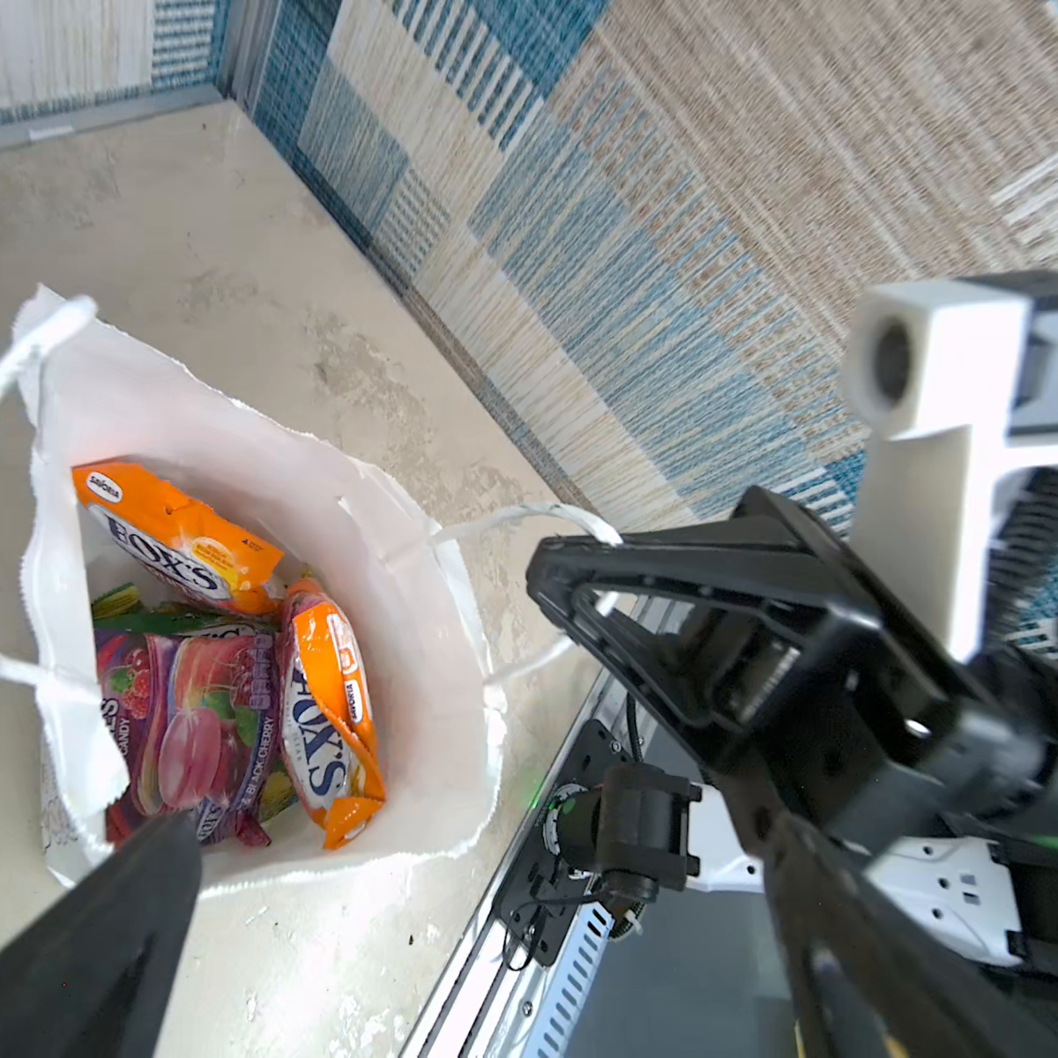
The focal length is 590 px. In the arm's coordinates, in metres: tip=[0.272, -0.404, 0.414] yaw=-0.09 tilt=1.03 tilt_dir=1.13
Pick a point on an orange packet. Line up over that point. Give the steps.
Orange packet: pixel (167, 526)
Where the gripper would land: (174, 843)
Gap right in the image ≈ -0.050 m
Gap up in the image ≈ 0.144 m
Image right, in the arm's axes = (cos(yaw), sin(yaw)) = (cos(-0.09), sin(-0.09)) = (0.996, -0.090)
Image up, in the arm's axes = (-sin(yaw), cos(yaw)) = (0.090, 0.996)
Move = gap right · image right + gap up · image up = -0.050 · (0.996, -0.090) + 0.144 · (0.090, 0.996) = (-0.037, 0.148) m
New position = tip + move = (0.272, -0.404) + (-0.037, 0.148) = (0.235, -0.256) m
Length of the move = √((-0.037)² + 0.148²) = 0.153 m
Lined up to begin with (within 0.02 m)? 0.153 ≥ 0.02, so no
